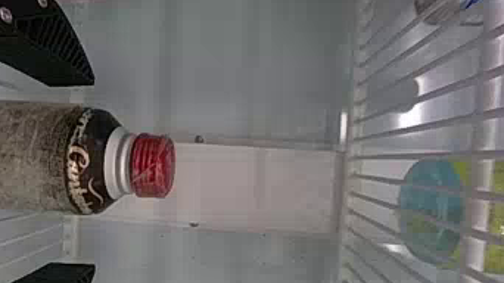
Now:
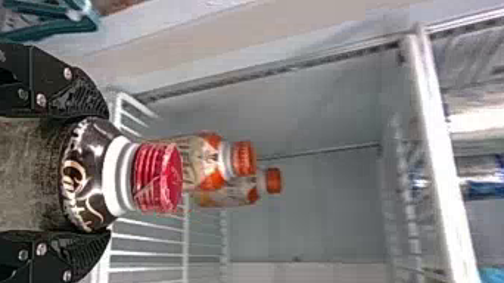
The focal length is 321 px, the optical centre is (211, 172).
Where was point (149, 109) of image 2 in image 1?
out of view
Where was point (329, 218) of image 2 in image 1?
[261, 74]
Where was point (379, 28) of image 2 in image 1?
out of view
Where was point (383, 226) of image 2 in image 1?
[344, 92]
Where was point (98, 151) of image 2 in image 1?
moved
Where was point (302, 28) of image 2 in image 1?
out of view
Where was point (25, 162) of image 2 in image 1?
moved
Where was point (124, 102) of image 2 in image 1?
out of view
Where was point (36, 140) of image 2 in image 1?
moved
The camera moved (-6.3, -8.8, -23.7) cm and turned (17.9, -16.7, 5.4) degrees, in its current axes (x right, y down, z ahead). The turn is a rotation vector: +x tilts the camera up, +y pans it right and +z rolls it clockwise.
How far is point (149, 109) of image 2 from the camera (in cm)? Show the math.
In image 1: out of view, so can't triangulate
Estimated depth: about 40.4 cm
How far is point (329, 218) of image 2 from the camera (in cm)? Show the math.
In image 1: (261, 74)
Lens distortion: small
Corrected for the turn = (261, 74) rotated by (-17.9, 16.7, -5.4) degrees = (354, 165)
Parallax in y = 165 - 218 = -53 px
Pixels from centre = 165 - 172 = -7 px
Depth = (focal length * move down - pixels from centre * move ahead) / parallax = (321 * (-8.8) - (-7) * (-23.7)) / (-53) = (-2824.8 - 165.9) / (-53) = -2990.7 / (-53) = 56.4 cm
